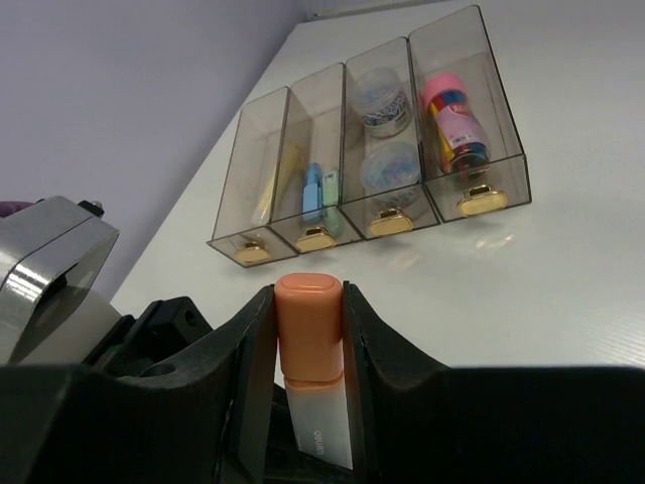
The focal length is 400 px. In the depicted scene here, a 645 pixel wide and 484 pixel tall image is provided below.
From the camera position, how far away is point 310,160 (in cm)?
51.3

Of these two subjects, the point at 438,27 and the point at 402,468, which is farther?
the point at 438,27

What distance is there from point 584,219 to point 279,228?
0.265 metres

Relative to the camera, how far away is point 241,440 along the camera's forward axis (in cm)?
7.8

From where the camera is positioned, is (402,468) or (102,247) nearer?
(402,468)

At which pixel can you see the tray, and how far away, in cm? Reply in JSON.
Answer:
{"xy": [436, 61], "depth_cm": 47.4}

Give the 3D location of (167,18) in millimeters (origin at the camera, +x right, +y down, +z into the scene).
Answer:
(-229, -330, 575)

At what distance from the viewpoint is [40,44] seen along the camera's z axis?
47.4cm

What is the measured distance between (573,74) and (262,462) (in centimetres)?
44.4

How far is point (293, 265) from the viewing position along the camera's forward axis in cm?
44.3

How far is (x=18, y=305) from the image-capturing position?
10.7cm

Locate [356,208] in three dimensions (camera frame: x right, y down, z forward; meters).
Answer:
(0.029, -0.033, 0.362)

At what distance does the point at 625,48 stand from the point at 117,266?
68.4 cm

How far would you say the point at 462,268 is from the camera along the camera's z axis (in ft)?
1.132

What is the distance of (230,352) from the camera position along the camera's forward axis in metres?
0.086

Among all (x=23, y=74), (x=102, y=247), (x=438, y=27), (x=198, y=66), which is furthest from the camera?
(x=198, y=66)

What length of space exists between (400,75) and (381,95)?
0.137ft

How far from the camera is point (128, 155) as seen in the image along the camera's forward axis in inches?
22.94
